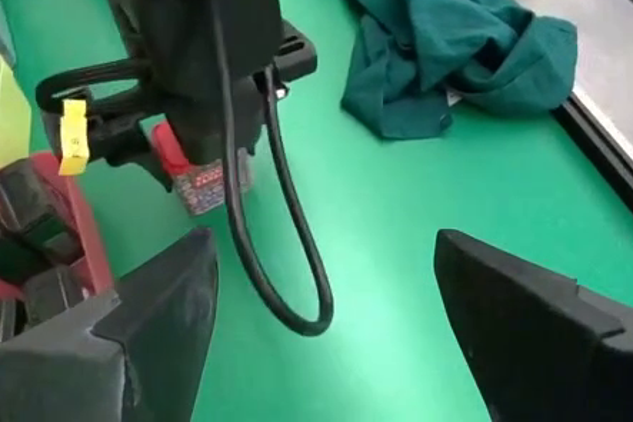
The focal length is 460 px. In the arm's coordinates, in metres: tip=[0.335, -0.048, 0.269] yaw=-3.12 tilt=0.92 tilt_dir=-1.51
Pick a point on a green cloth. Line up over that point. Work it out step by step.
Green cloth: at (449, 35)
Spot straight below the gripper: (319, 389)
Error right in the picture ≈ 0.127 m
Error up in the picture ≈ 0.279 m
Picture right, in the arm's axes = (cos(yaw), sin(yaw)) = (cos(-3.12), sin(-3.12)) = (-1.000, -0.022)
Picture up, in the arm's axes = (-sin(yaw), cos(yaw)) = (0.022, -1.000)
Move = error right × picture right + error up × picture up = 0.127 × (-1.000, -0.022) + 0.279 × (0.022, -1.000) = (-0.121, -0.282) m
Goal = tip + move = (0.335, -0.048) + (-0.121, -0.282) = (0.214, -0.330) m
Distance to move = √((-0.121)² + (-0.282)²) = 0.307 m
Already lined up (within 0.02 m)? 0.307 ≥ 0.02, so no
